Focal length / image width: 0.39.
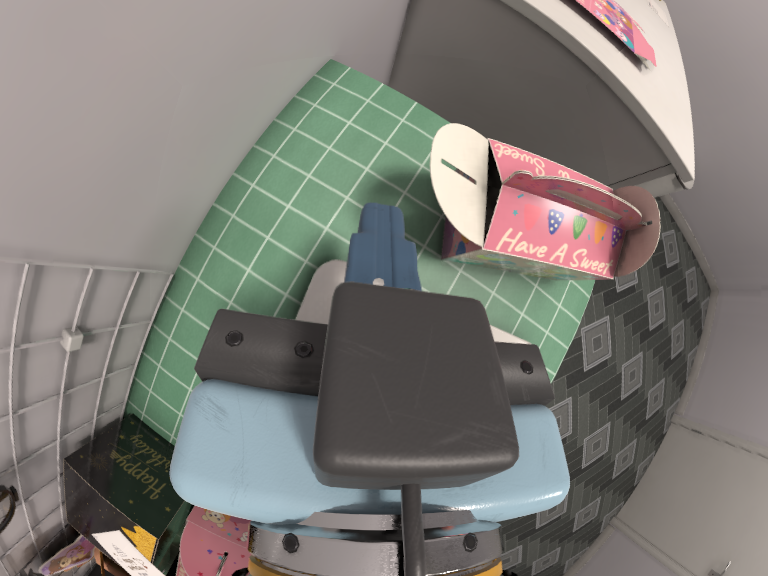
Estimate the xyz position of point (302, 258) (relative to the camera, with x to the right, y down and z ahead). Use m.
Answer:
(-0.068, -0.024, 0.240)

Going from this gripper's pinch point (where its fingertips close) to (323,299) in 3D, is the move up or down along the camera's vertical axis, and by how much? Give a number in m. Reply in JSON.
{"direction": "down", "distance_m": 0.041}

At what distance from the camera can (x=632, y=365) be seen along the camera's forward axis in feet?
3.816

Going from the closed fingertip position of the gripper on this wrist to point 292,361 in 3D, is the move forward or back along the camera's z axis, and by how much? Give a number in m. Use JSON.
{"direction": "back", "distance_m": 0.090}

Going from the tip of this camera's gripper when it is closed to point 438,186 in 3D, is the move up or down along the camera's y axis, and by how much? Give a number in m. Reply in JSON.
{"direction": "up", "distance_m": 0.020}

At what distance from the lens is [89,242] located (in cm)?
10.7

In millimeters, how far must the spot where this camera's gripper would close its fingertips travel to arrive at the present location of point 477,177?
73

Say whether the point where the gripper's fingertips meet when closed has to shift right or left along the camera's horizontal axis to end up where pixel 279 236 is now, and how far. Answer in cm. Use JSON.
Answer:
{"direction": "left", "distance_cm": 8.5}

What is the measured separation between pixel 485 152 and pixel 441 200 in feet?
0.209

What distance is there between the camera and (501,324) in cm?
26.5

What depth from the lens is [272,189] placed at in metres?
0.236

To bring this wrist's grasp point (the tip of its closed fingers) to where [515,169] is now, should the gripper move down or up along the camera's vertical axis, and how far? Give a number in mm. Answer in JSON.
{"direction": "up", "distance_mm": 45}

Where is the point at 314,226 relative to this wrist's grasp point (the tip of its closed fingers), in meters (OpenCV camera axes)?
(-0.055, -0.019, 0.087)

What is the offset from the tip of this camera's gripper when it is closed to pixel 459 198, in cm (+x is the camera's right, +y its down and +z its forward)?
(4.5, -1.8, 0.5)

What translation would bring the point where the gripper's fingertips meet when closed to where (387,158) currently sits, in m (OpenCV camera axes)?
(0.006, -0.083, 0.095)

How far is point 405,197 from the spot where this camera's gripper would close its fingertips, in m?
0.110

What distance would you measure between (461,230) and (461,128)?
64 mm

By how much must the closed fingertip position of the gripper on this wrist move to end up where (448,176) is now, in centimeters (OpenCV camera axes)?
(3.8, -2.8, -0.2)

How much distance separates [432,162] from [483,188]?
50mm

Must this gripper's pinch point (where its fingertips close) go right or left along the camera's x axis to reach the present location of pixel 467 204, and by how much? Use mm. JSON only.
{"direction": "right", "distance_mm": 52}
